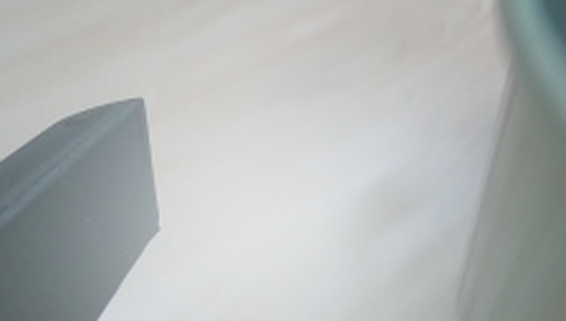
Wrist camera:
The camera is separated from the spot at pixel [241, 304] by 30 cm.
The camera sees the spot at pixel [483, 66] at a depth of 41 cm.
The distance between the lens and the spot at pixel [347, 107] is 39 cm.
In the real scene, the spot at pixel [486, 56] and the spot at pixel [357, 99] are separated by 12 cm, point to point.
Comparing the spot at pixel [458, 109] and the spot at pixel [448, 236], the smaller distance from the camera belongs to the spot at pixel [448, 236].
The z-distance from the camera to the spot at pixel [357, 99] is 39 cm.
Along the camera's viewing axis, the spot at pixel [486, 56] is 42 cm out.
